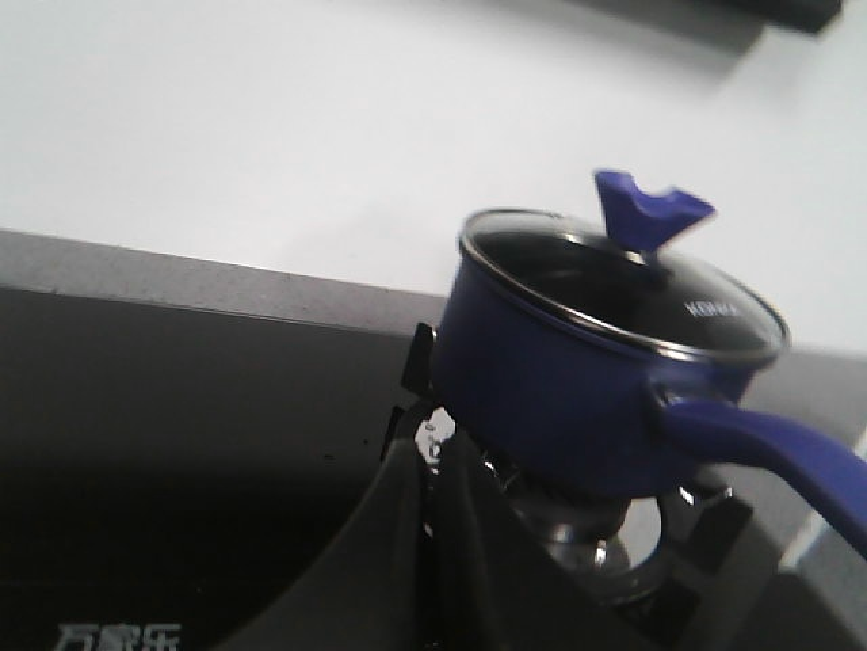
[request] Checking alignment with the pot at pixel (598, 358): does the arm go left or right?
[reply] right
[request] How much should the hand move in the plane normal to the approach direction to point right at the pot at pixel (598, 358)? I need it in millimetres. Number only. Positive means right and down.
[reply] [70, 49]
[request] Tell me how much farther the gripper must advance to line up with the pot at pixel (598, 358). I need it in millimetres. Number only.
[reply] 153
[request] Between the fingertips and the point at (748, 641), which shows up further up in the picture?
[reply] the fingertips
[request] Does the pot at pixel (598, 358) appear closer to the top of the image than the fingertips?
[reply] yes
